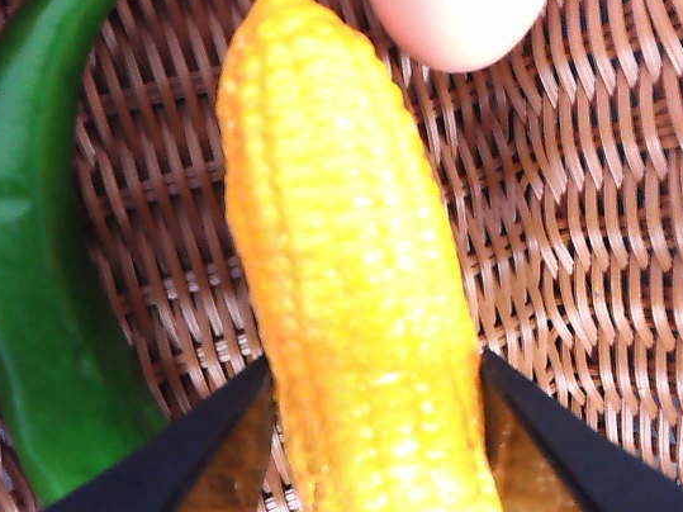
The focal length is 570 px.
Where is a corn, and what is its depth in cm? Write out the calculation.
Location: (346, 280)
Endpoints: (249, 293), (454, 243)
Span in pixels = sqrt((454 - 249)^2 + (293 - 243)^2) = 211 px
Real span ≈ 4.0 cm
Depth = focal length * real span / span in pixels = 570 * 4.0 / 211 = 10.8 cm
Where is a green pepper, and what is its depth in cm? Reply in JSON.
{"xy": [28, 268], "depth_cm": 11.2}
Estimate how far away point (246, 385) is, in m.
0.104
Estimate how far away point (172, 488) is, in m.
0.074
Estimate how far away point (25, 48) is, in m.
0.116
